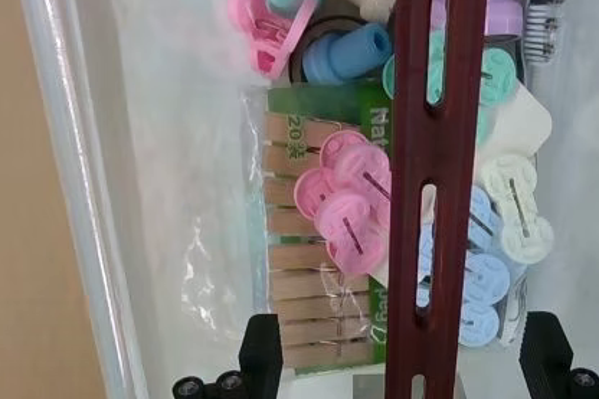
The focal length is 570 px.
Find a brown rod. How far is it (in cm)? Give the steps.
Location: (434, 136)
Endpoints: (392, 186), (468, 189)
Apparent size = √((468 - 392)² + (189 - 186)²) = 76 px
Physical size ≈ 1.9 cm
Depth = focal length · physical size / apparent size = 570 · 1.9 / 76 = 14.2 cm
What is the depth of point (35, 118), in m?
0.329
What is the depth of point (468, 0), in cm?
12.7
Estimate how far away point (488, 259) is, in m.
0.295
